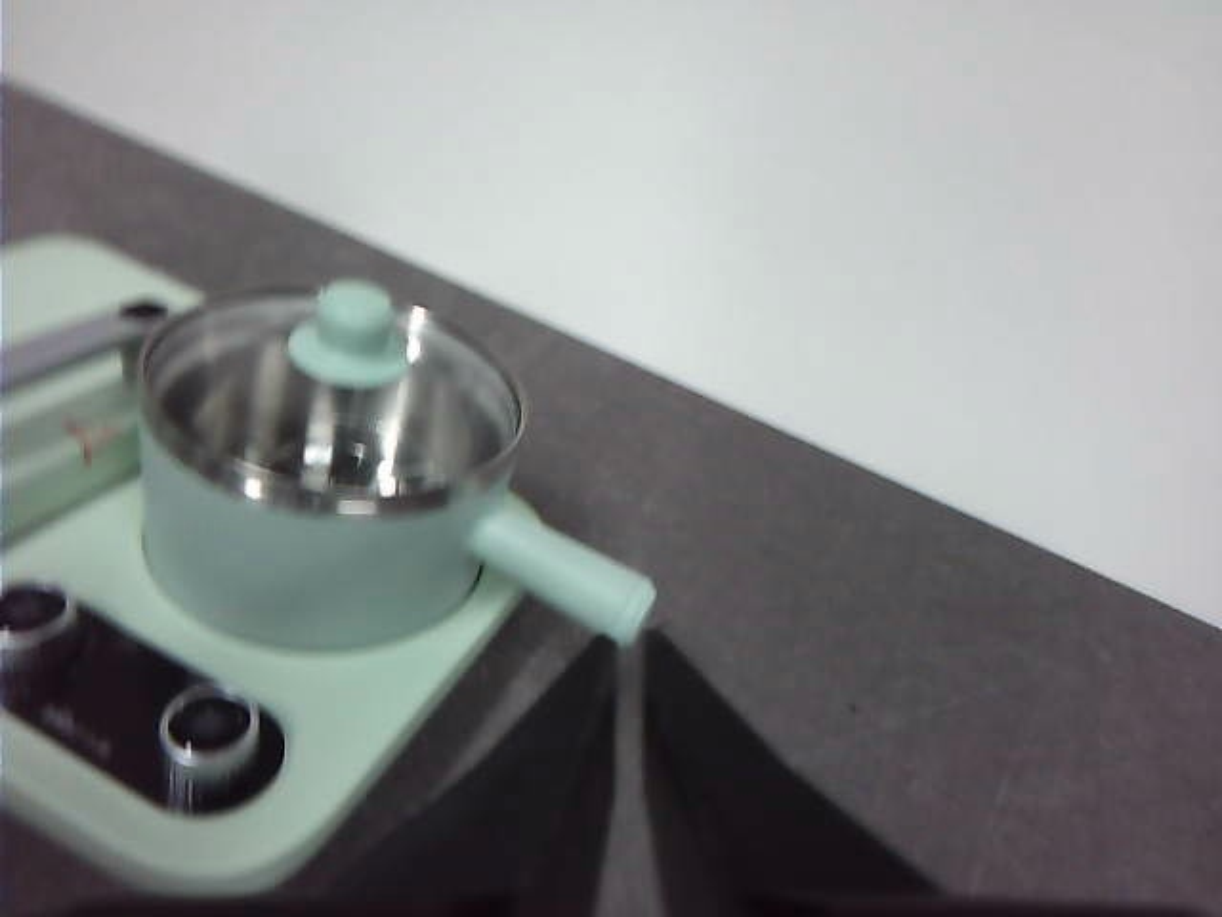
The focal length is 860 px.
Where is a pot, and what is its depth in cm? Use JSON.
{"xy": [329, 434], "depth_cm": 40.8}
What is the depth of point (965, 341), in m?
0.70
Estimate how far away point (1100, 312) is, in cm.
65.7
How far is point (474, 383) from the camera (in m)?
0.42
